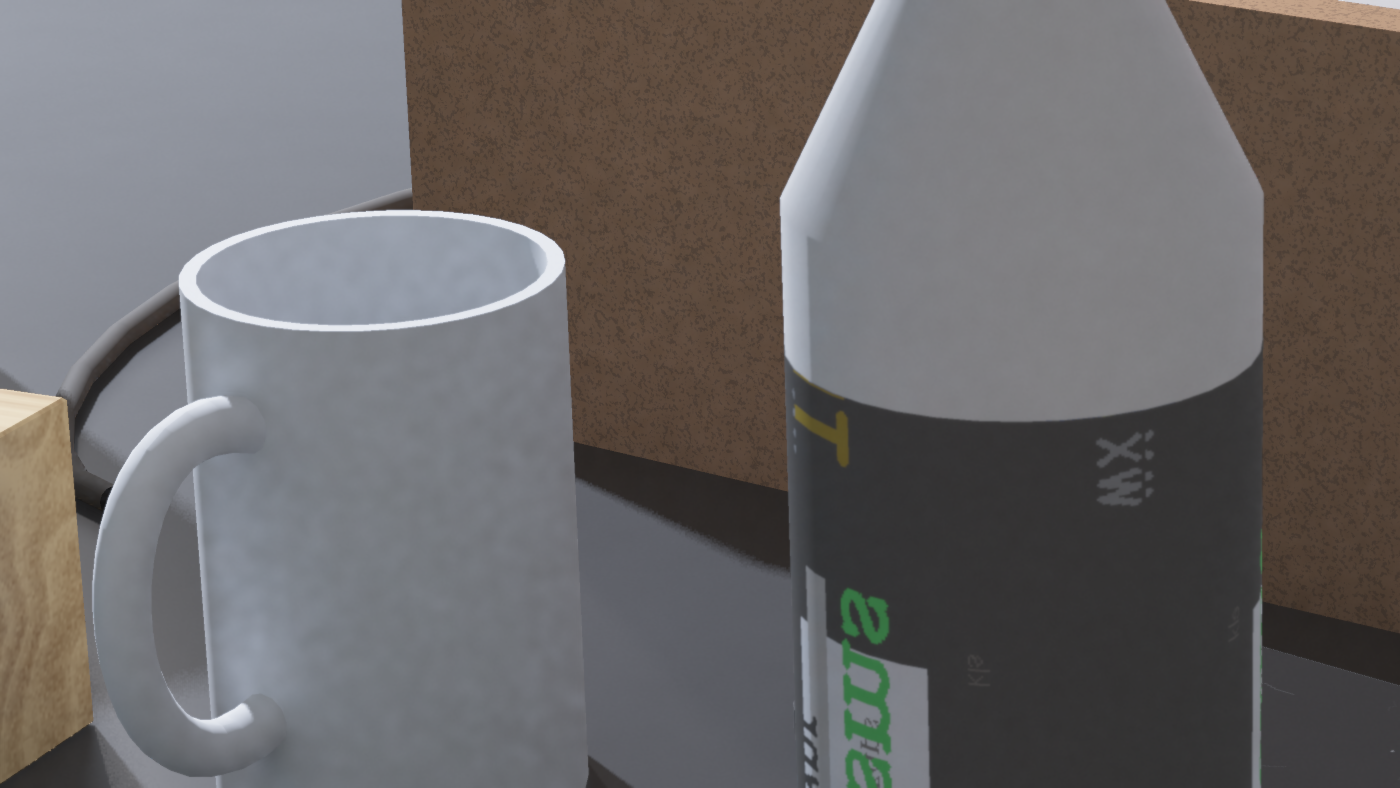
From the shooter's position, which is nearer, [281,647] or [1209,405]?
[1209,405]

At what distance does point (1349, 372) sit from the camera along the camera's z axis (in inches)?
35.97

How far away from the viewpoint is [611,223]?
3.335 feet

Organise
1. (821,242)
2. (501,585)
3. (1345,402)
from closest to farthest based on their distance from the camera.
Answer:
(821,242) → (501,585) → (1345,402)

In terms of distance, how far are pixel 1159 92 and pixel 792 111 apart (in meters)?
0.319

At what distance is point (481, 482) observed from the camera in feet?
2.706

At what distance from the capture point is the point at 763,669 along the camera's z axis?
91.8 centimetres

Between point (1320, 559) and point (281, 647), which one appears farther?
point (1320, 559)

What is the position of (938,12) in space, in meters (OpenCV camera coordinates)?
(0.033, -0.053, 0.661)

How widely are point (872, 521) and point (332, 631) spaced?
17.9 cm

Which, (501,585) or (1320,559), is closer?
(501,585)

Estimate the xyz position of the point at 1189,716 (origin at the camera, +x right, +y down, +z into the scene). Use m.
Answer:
(0.070, 0.046, 0.683)

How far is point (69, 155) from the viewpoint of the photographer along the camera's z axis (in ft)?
4.138

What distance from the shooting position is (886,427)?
26.29 inches

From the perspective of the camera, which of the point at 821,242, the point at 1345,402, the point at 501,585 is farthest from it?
the point at 1345,402

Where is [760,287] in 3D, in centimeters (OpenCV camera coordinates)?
(1.3, -2.2, 99.6)

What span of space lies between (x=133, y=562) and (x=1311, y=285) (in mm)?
244

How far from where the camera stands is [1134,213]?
0.656 metres

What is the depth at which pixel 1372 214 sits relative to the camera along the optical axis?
900mm

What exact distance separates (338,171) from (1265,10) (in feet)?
1.287

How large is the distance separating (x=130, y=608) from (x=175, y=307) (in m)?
0.333

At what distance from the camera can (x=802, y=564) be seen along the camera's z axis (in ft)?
2.274

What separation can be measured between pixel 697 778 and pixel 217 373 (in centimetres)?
12.0
